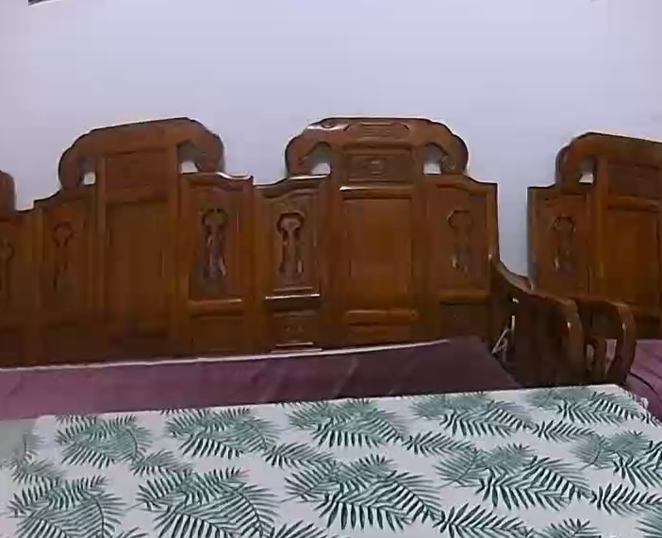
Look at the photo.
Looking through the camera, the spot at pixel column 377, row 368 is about 1455mm away.
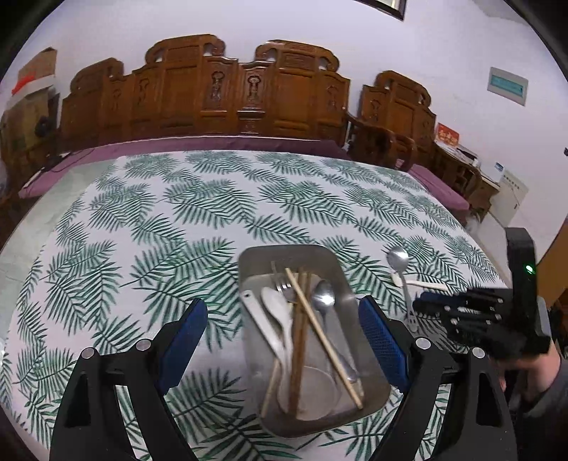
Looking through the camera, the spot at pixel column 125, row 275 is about 251mm away.
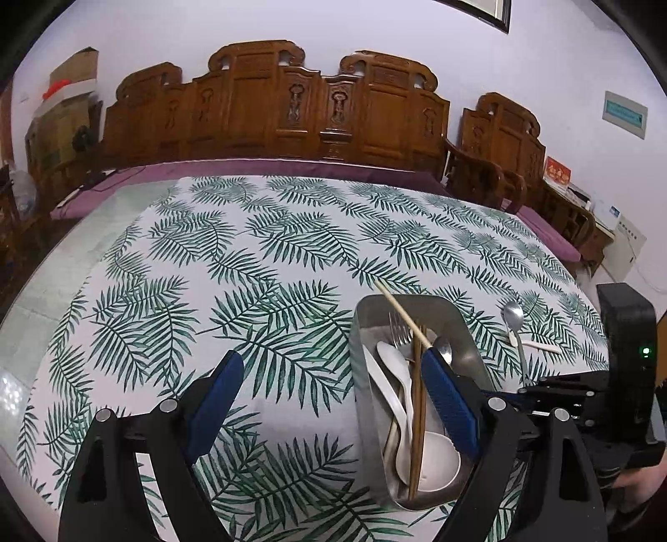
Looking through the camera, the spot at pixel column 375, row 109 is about 1072mm away.
